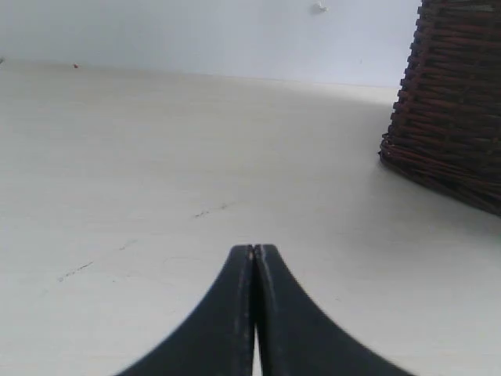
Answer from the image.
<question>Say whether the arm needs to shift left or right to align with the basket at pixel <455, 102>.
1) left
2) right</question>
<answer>2)</answer>
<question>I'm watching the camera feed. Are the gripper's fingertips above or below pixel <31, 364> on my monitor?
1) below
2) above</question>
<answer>2)</answer>
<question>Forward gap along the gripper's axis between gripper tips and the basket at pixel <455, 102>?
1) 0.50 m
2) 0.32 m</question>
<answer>2)</answer>
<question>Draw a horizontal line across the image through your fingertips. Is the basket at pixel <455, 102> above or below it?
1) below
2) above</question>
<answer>2)</answer>
